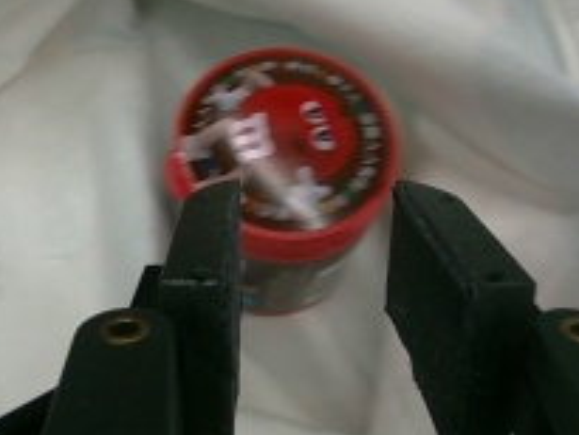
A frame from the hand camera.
Along the camera's viewing axis, the spot at pixel column 52, row 377 is 7.9 inches out.
The distance of the spot at pixel column 552, row 323 from the spot at pixel column 52, row 377 is about 6.8 inches.
The spot at pixel column 433, row 329 and the spot at pixel column 473, row 402 sit about 0.4 inches from each other.
The spot at pixel column 425, row 49 sits 8.1 inches from the camera.
